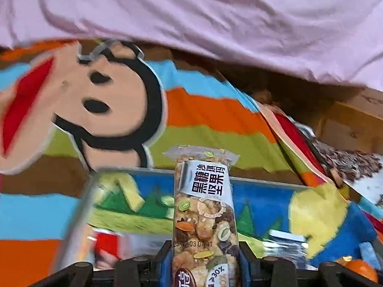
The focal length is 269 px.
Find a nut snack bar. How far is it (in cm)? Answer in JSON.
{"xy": [203, 221], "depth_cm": 14.6}
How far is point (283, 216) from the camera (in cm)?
35.8
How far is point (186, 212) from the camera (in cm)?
14.9
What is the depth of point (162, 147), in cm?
39.8
